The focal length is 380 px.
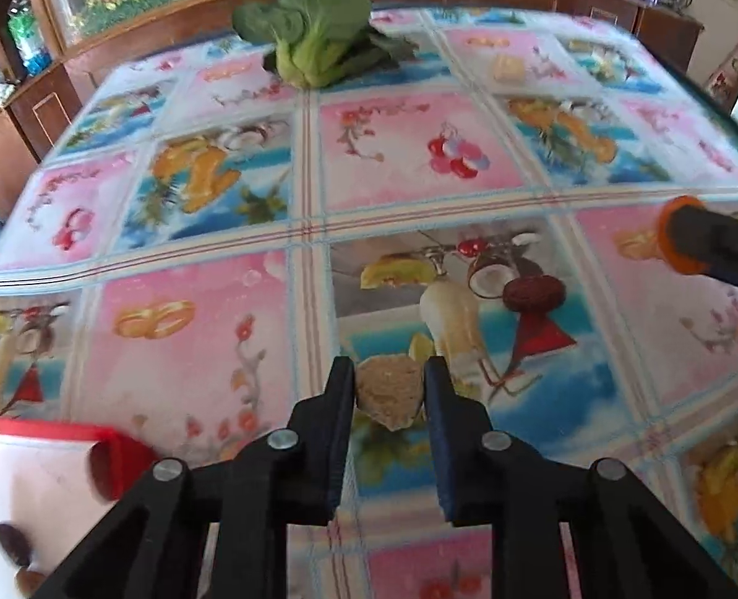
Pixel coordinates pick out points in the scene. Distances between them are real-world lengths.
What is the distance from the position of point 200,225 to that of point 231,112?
5.40 inches

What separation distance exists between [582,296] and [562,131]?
0.154 metres

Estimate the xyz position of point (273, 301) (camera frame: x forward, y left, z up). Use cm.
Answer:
(18.1, 4.6, -0.1)

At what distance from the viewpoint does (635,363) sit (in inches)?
5.87

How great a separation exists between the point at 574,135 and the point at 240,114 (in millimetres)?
272

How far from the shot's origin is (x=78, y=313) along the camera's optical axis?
0.184 metres

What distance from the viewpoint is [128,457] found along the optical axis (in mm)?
123

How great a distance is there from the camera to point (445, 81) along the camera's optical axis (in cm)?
28.8

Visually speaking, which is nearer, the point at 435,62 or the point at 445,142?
the point at 445,142

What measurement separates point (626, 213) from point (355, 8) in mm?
260

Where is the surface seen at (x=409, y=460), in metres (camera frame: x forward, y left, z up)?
(0.139, -0.015, -0.063)

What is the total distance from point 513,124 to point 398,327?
0.622 feet

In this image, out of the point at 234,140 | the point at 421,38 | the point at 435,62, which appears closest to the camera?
the point at 234,140

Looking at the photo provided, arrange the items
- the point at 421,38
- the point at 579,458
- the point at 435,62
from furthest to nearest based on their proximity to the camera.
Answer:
the point at 421,38 > the point at 435,62 > the point at 579,458

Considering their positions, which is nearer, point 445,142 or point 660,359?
point 660,359

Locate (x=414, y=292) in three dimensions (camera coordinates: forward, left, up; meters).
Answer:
(0.179, -0.021, 0.003)

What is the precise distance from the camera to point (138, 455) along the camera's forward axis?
132 mm

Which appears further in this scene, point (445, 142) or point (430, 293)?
point (445, 142)

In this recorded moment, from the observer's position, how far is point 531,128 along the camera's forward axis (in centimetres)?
24.6

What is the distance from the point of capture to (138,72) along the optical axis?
14.56 inches

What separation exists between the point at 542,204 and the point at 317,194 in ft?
0.441

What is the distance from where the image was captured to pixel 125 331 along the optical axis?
0.177 meters

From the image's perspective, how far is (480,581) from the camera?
11.0 cm
